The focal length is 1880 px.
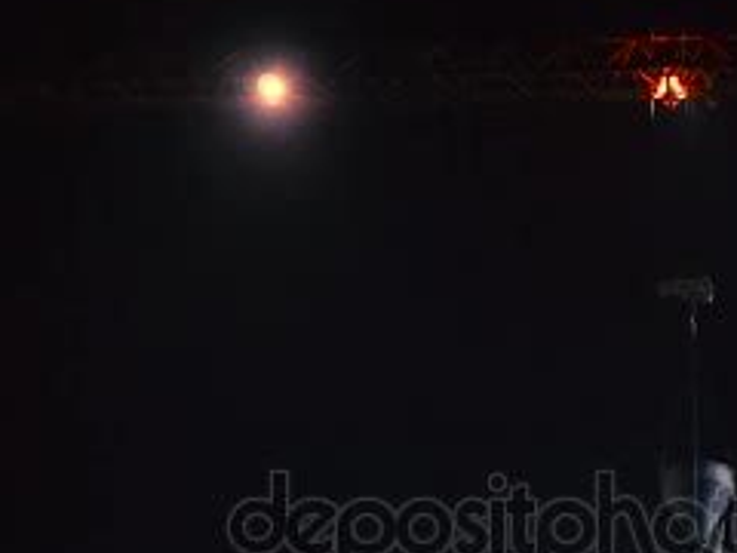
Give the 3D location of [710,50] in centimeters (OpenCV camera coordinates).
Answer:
(830, -549, 4538)

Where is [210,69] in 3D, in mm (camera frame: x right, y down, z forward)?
(-4061, -5360, 49525)

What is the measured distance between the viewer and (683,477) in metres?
40.3

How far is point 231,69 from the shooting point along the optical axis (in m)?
49.2

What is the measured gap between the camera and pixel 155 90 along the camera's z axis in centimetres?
4982

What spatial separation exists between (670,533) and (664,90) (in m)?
11.0

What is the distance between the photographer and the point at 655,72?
46.1 m

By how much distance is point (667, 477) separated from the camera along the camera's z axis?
133 feet

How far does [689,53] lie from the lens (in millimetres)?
45612

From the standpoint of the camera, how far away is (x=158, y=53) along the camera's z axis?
49.6 m

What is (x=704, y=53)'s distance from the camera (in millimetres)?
45580

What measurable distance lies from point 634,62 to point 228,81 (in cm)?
1057

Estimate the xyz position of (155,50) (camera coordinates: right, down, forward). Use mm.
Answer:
(-5466, -5813, 49471)

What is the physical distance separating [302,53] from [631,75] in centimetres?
844

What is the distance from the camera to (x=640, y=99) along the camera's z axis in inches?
1850
